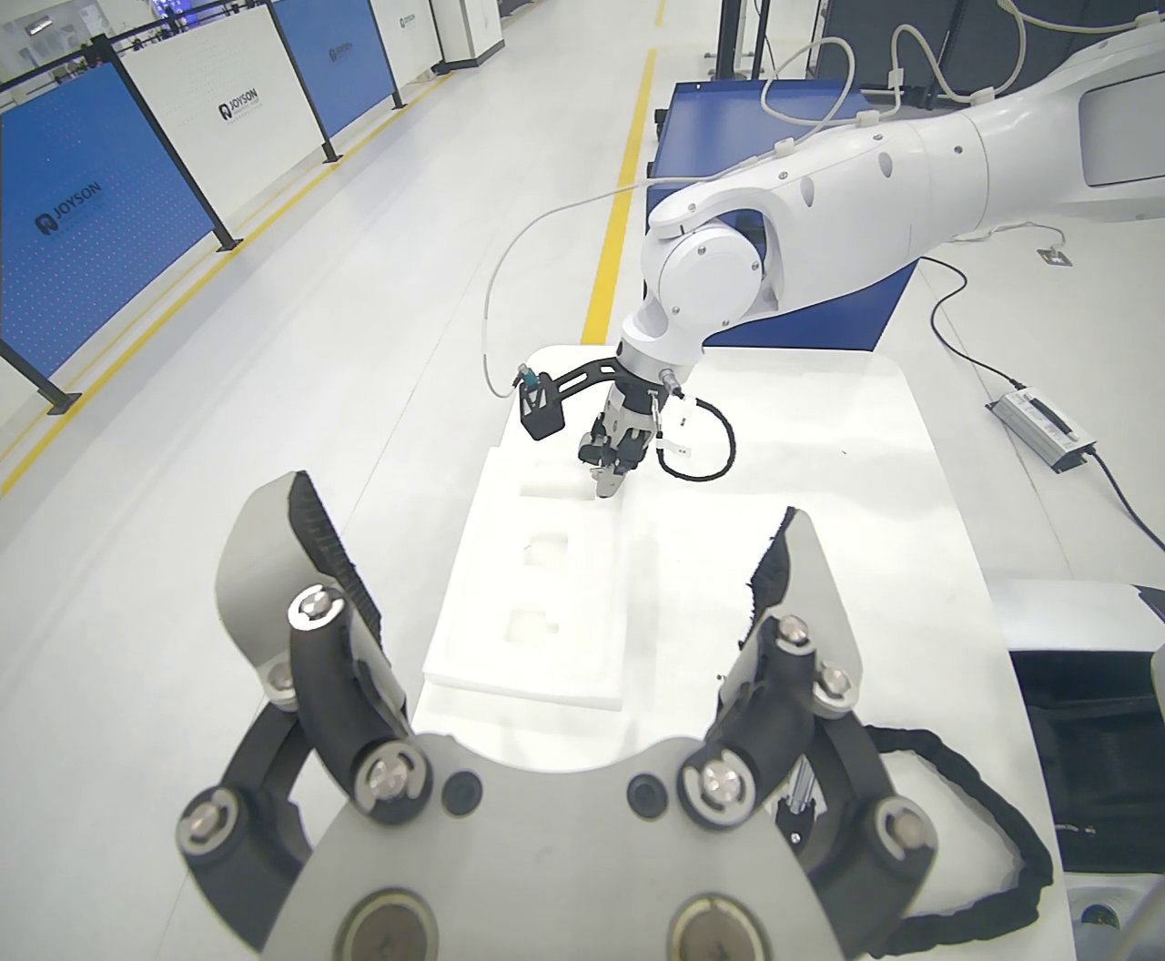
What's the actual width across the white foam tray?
~19.5cm
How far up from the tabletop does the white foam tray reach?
~4.3cm
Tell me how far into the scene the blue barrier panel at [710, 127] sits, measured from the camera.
~78.3cm
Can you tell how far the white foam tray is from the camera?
~47.5cm
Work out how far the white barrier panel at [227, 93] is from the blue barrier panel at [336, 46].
~135.7cm
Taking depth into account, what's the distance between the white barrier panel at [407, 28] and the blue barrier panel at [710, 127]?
~550.0cm
